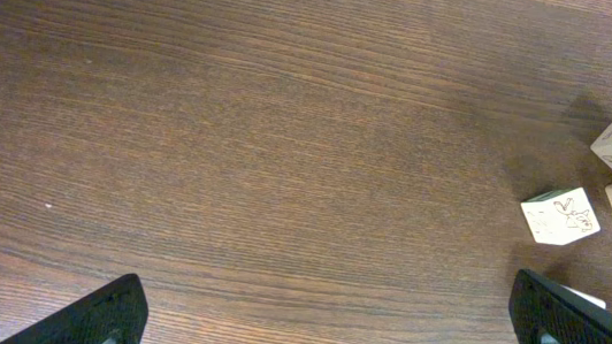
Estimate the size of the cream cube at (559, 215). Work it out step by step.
Real size ≈ 3.4 cm
Edge pixels: (551, 193), (570, 242)
Size in the image = √((570 − 551)² + (242 − 193)²) = 53 px
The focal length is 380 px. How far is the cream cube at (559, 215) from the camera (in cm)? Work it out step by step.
Depth = focal length × real size / size in the image = 380 × 3.4 / 53 = 24.4 cm
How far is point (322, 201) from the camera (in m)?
0.268
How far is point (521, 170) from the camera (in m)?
0.278
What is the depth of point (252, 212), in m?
0.265
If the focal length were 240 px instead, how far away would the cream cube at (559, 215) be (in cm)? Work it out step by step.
Depth = focal length × real size / size in the image = 240 × 3.4 / 53 = 15.4 cm
